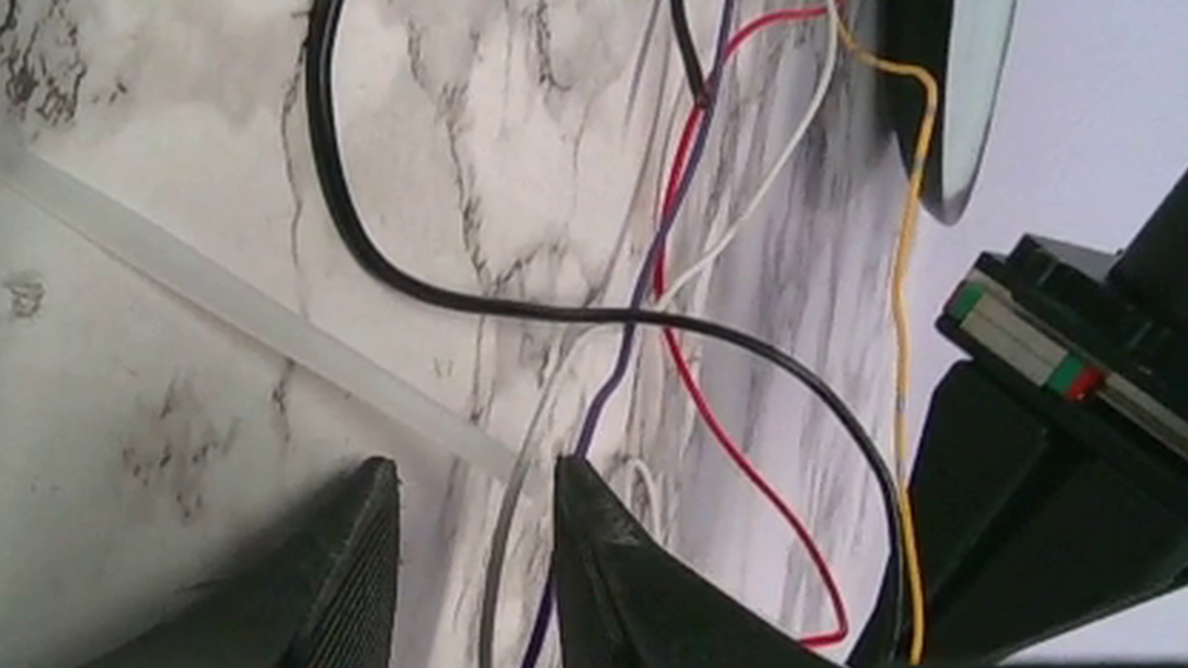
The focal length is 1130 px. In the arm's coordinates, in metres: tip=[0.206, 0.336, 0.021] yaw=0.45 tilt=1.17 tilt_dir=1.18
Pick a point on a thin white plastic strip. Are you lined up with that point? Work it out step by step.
Thin white plastic strip: pixel (84, 209)
Where the gripper would land, going straight down: (386, 474)
Error right in the picture ≈ -0.049 m
Error up in the picture ≈ 0.040 m
Picture right, in the arm's axes = (cos(yaw), sin(yaw)) = (cos(0.45), sin(0.45)) = (0.900, 0.435)
Picture up, in the arm's axes = (-sin(yaw), cos(yaw)) = (-0.435, 0.900)
Move = error right × picture right + error up × picture up = -0.049 × (0.900, 0.435) + 0.040 × (-0.435, 0.900) = (-0.061, 0.015) m
Target = tip + move = (0.206, 0.336) + (-0.061, 0.015) = (0.145, 0.351) m
Length of the move = √((-0.061)² + 0.015²) = 0.063 m
Lined up (within 0.02 m)? 0.063 ≥ 0.02, so no
